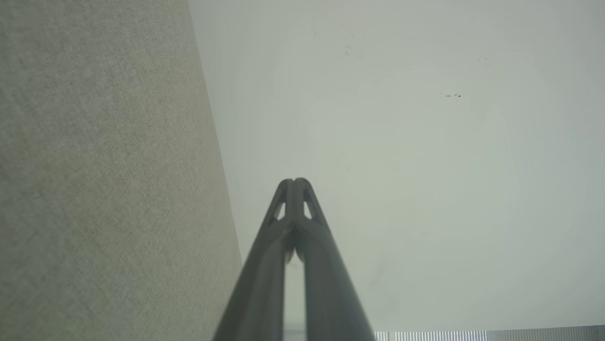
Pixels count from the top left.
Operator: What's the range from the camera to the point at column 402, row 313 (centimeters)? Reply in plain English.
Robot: The z-distance from the camera to the point at column 402, row 313 is 93.2cm.
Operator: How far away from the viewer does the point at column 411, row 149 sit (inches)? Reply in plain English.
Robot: From where the picture was taken, the point at column 411, row 149 is about 26.5in away.
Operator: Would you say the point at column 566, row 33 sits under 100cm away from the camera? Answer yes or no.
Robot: yes
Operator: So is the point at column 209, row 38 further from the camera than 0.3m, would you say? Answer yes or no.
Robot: yes
